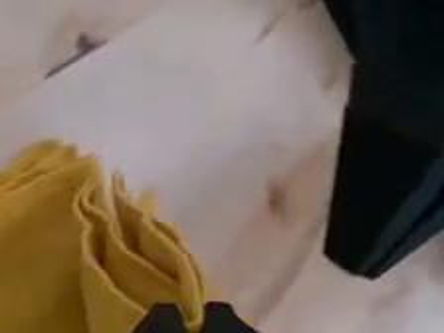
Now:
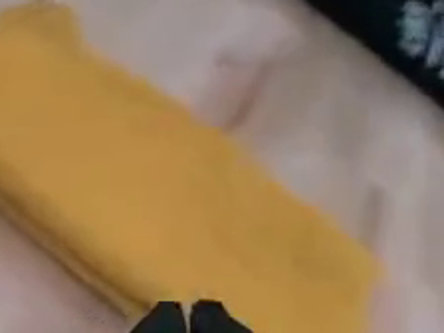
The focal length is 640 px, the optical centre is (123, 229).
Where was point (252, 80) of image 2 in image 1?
[301, 240]
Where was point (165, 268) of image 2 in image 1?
out of view
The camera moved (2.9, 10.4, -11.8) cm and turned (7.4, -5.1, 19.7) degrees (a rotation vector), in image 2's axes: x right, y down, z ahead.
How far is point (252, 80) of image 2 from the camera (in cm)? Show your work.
Match in image 1: (301, 240)
Lens distortion: small
With the camera's turn undone = (301, 240) rotated by (-7.4, 5.1, -19.7) degrees = (371, 250)
Disparity in y = 250 - 80 = 170 px
Pixels from centre = 250 - 229 = 21 px
Depth = (focal length · move down - pixels from centre · move ahead) / disparity = (640 · 10.4 - 21 · (-11.8)) / 170 = (6656 - (-247.8)) / 170 = 6903.8 / 170 = 40.6 cm
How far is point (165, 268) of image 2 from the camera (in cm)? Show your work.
Match in image 1: out of view, so can't triangulate
Depth ≈ 25.9 cm
